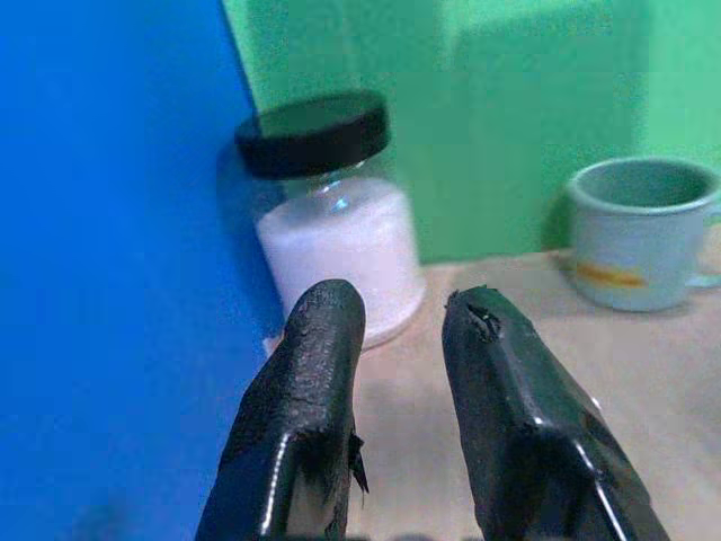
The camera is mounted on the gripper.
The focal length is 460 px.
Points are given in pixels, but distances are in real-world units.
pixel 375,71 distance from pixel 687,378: 27.4 cm
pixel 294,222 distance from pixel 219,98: 10.0 cm
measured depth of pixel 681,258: 27.7 cm
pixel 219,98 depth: 29.9 cm
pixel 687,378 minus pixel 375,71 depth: -5.2 cm
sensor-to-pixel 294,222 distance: 27.9 cm
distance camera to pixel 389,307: 32.8 cm
